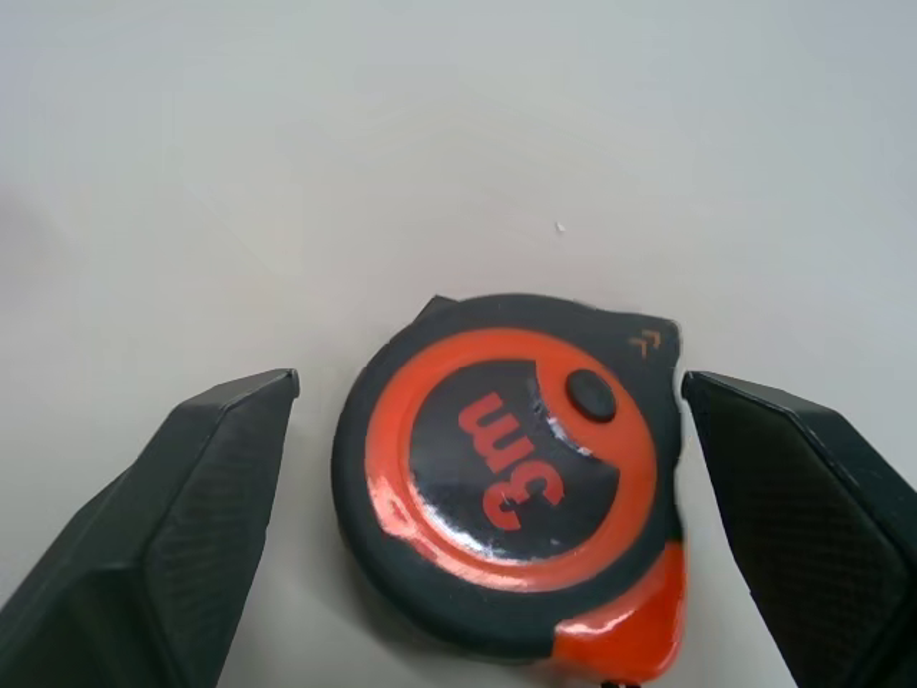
What does the tape measure @ (x=507, y=440) measure across? In cm, please. Answer: 5.2 cm
